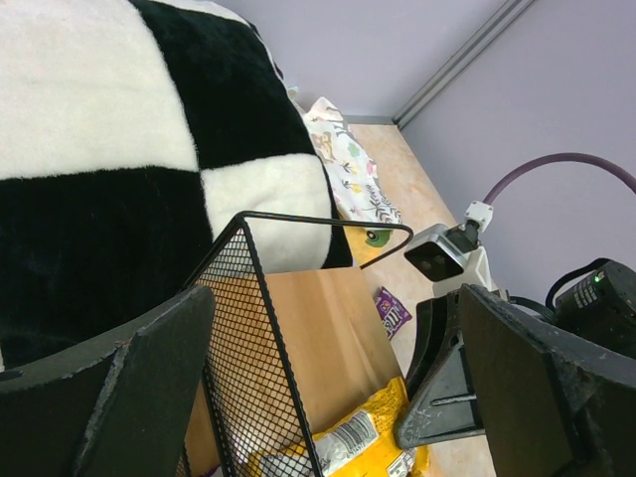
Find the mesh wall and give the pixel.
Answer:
(254,328)

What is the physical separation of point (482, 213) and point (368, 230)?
0.322 m

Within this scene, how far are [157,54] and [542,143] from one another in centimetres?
70.9

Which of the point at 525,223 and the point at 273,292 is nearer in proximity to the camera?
the point at 273,292

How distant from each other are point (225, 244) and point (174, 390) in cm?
13.4

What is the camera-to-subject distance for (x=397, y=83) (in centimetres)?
85.3

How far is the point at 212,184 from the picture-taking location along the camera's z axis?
329 millimetres

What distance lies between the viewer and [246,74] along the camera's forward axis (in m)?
0.391

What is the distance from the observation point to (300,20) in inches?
23.03

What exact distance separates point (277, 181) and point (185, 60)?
11.9 cm

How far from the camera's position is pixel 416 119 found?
3.140ft

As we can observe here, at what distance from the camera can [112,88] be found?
0.284m

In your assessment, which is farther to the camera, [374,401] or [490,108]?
[490,108]

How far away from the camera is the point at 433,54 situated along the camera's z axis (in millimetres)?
816

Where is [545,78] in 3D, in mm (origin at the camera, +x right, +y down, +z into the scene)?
(413, -292, 758)

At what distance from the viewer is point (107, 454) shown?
8.1 centimetres

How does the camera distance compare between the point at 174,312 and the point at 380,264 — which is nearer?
the point at 174,312

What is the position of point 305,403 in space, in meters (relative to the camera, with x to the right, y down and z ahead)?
(-0.008, 0.108, 0.279)
